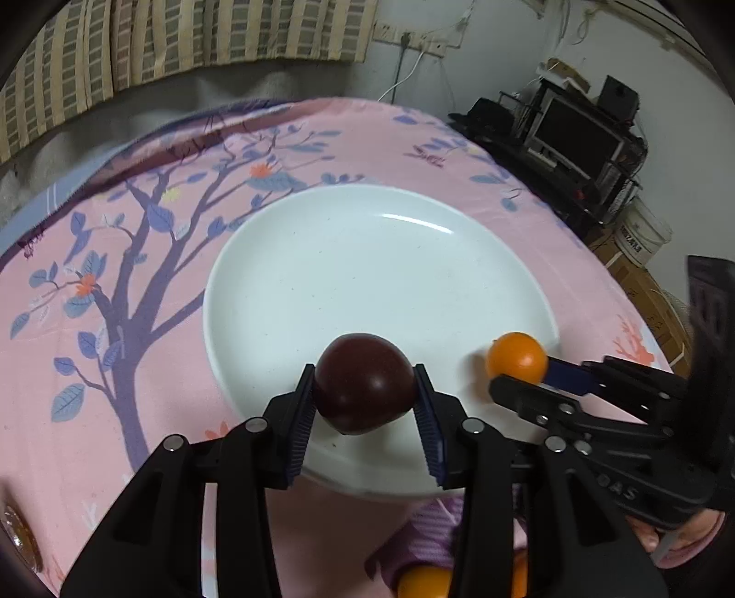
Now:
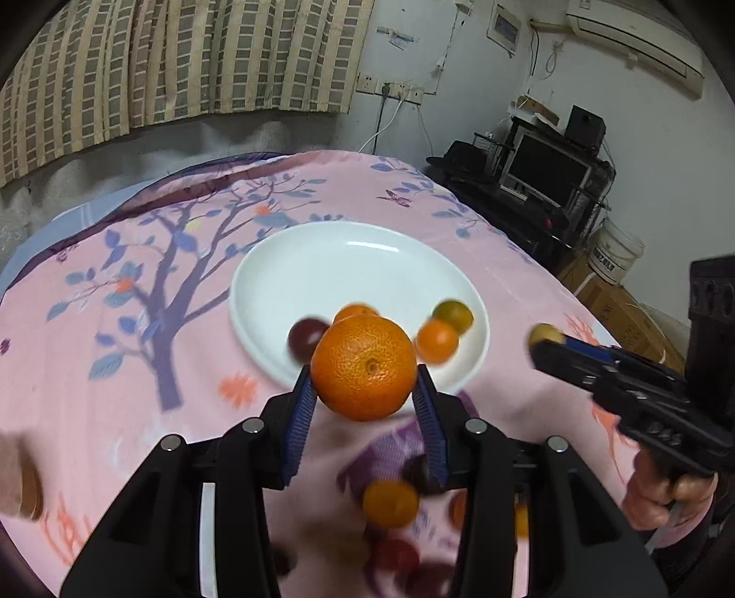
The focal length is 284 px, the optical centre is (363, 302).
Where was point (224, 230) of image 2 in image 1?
[208, 200]
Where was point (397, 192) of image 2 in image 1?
[427, 149]
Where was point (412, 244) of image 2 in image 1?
[457, 218]
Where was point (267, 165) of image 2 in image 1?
[268, 115]
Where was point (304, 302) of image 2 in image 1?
[314, 307]
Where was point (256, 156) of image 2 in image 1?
[254, 104]
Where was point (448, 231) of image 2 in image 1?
[492, 201]
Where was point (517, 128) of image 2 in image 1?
[545, 90]
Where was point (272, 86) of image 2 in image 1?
[276, 33]
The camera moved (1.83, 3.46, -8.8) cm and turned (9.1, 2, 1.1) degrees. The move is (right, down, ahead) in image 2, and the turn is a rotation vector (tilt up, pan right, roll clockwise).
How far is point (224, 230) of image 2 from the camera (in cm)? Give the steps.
Match in image 1: (208, 200)
Lens distortion: too large to triangulate
Estimated depth ≈ 34.8 cm
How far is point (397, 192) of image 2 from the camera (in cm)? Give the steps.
Match in image 1: (427, 149)
Lens distortion: too large to triangulate
Estimated depth ≈ 56.0 cm
